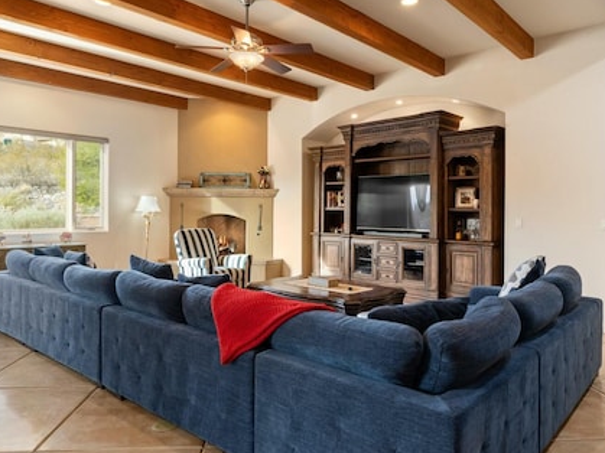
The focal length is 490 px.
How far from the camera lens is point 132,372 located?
2945 millimetres

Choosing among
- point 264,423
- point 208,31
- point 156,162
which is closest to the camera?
point 264,423

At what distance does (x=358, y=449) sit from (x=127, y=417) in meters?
1.63

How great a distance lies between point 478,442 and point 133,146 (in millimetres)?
6704

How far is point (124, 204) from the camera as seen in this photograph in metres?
7.30

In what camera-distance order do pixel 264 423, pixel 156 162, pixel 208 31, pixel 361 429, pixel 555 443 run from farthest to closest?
1. pixel 156 162
2. pixel 208 31
3. pixel 555 443
4. pixel 264 423
5. pixel 361 429

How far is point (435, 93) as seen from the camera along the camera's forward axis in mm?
6084

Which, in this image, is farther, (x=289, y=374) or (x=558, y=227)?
(x=558, y=227)

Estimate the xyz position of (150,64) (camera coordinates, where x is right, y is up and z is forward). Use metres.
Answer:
(-1.88, 2.02, 6.06)

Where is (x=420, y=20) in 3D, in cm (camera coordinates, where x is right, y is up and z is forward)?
(115, 200, 473)

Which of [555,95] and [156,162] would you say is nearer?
[555,95]

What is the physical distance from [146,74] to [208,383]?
16.1 ft

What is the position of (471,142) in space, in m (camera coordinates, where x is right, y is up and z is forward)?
(2.04, 1.03, 5.94)

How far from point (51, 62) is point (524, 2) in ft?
16.1

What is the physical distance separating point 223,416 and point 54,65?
16.3 feet

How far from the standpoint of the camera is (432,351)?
1.79m

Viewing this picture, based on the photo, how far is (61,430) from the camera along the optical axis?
2724 millimetres

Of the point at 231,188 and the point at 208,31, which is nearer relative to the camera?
the point at 208,31

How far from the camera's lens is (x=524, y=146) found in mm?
5414

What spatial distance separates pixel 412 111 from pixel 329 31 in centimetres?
263

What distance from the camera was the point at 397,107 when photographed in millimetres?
7067

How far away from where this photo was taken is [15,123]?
618cm

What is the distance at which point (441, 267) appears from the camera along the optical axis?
618cm
